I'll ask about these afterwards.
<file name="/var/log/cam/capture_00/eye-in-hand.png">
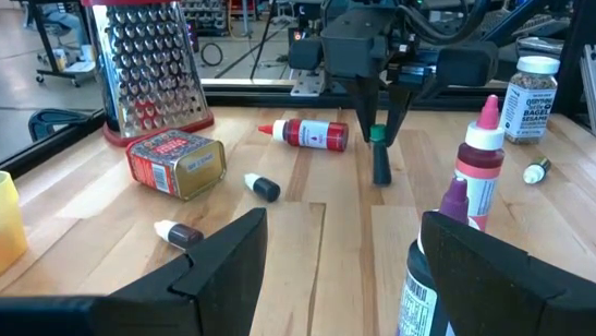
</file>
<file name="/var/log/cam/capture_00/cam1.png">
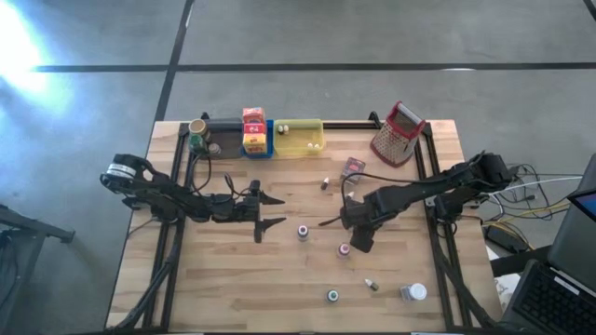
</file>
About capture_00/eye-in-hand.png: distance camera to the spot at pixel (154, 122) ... 20 inches.
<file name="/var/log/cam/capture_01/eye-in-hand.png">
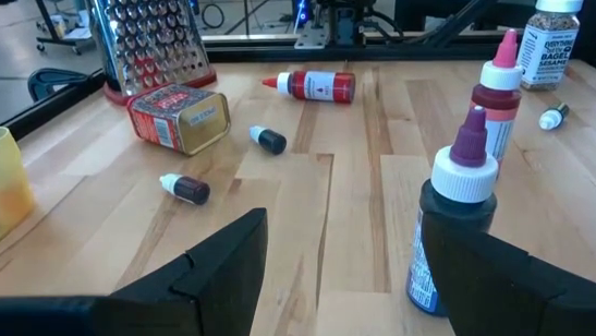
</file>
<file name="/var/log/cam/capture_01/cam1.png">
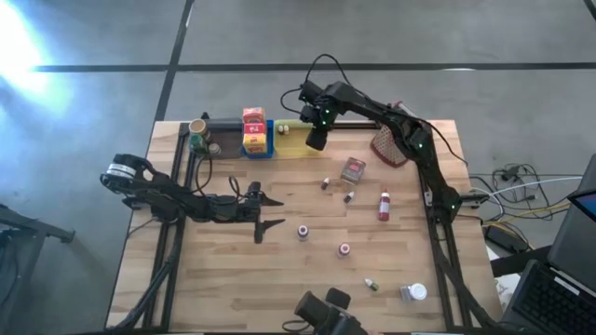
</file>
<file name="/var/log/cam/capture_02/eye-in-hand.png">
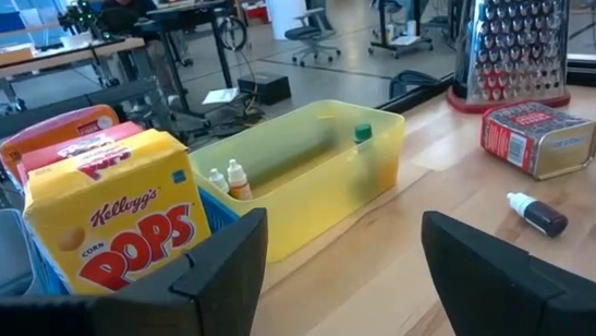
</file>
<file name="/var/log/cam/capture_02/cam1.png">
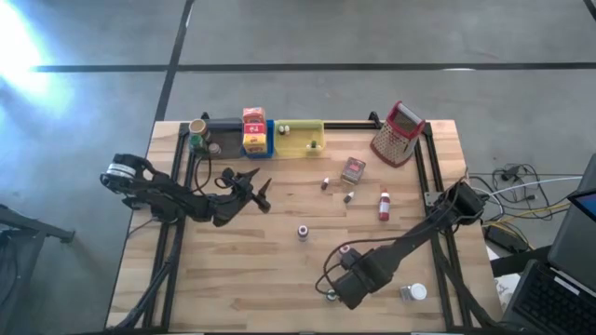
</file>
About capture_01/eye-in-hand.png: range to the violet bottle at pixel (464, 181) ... 6 inches.
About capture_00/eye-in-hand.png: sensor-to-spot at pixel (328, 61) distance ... 11 inches.
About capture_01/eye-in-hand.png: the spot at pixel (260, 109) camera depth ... 17 inches.
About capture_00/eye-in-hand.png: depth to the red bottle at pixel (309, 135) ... 18 inches.
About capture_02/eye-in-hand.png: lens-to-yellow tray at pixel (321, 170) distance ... 11 inches.
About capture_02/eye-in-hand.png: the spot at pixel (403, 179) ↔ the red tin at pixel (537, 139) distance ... 5 inches.
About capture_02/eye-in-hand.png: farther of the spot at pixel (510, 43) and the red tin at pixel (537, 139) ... The spot at pixel (510, 43).
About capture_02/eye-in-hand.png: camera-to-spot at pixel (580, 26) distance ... 136 inches.
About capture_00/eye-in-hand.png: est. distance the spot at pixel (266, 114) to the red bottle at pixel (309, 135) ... 6 inches.
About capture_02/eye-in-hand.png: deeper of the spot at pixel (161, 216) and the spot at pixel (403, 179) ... The spot at pixel (403, 179).
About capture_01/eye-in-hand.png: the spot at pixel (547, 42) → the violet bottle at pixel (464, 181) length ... 14 inches.
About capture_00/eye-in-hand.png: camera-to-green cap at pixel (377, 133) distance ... 14 inches.
